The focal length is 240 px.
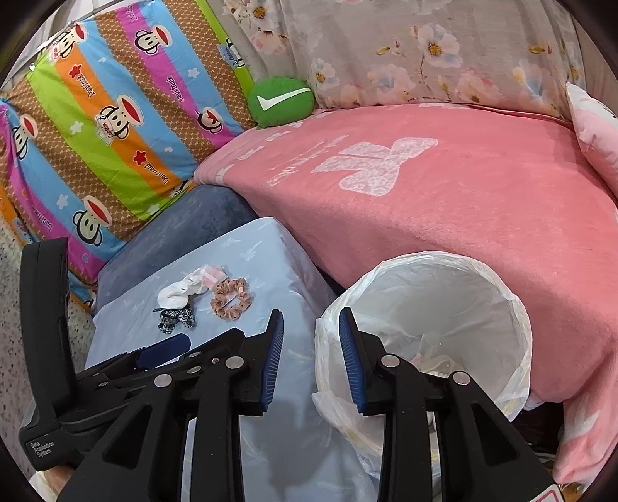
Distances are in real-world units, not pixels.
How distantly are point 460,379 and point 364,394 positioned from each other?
0.036m

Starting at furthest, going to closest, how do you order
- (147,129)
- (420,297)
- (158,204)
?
(158,204) → (147,129) → (420,297)

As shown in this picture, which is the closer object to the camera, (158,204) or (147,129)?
(147,129)

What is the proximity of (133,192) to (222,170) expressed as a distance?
1.479 ft

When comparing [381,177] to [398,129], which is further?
[398,129]

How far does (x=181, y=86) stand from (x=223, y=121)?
0.303 metres

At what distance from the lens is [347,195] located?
15.90 inches

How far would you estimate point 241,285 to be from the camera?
0.373 meters

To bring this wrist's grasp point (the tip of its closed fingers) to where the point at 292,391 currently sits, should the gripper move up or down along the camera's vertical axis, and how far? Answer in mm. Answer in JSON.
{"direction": "down", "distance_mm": 110}

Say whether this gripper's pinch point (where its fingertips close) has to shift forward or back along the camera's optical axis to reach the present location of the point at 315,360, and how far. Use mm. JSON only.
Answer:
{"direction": "forward", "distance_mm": 114}

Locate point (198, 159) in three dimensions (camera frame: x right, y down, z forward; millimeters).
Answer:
(-548, -492, 1008)

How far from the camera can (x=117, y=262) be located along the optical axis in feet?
2.514

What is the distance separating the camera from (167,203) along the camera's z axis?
0.984 m

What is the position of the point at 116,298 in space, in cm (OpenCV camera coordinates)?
(-61.5, 12.3, 56.6)

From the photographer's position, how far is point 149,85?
25.22 inches

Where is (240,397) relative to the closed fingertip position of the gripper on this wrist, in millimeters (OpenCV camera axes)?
(-24, 8, -63)

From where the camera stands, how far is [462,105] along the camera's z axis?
582mm

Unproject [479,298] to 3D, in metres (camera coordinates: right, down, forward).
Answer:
(0.222, 0.051, 0.256)

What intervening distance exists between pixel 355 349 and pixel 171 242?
0.806 m

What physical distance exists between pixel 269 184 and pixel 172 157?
2.265 ft

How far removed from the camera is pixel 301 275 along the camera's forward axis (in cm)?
42.0

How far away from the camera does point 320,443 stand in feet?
0.614

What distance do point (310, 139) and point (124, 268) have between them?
2.624 feet

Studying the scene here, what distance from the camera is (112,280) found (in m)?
0.661

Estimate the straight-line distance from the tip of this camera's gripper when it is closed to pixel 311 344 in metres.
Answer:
0.164

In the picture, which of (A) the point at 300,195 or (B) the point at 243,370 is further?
(A) the point at 300,195

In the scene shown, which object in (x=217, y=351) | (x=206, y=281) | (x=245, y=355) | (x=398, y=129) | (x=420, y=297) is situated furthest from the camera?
(x=398, y=129)
